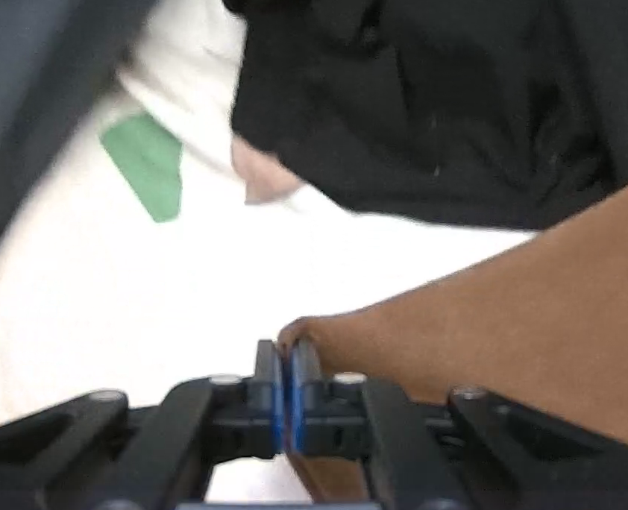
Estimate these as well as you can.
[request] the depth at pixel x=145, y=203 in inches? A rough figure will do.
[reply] That's 8 inches.
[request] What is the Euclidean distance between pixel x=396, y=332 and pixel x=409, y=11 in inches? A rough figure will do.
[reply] Somewhere around 4 inches.
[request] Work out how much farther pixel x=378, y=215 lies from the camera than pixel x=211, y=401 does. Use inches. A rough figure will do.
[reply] About 4 inches further away.
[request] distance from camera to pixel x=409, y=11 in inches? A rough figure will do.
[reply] Roughly 7 inches from the viewpoint.
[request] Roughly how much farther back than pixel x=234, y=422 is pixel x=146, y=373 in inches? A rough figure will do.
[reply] About 4 inches further away.
